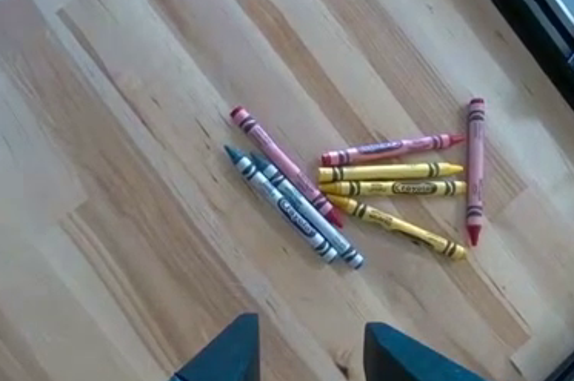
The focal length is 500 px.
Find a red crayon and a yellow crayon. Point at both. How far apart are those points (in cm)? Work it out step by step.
Red crayon: pixel (243, 120), depth ~ 28.6 cm
Yellow crayon: pixel (448, 248), depth ~ 30.3 cm
Gap across the image ~ 14.3 cm
Depth gap = 30.3 - 28.6 = 1.7 cm
Total distance = sqrt(gap across the image**2 + depth gap**2) = sqrt(14.3**2 + 1.7**2) = 14.4 cm
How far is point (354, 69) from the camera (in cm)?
30.7
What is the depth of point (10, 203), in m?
0.269
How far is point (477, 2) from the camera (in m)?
0.324
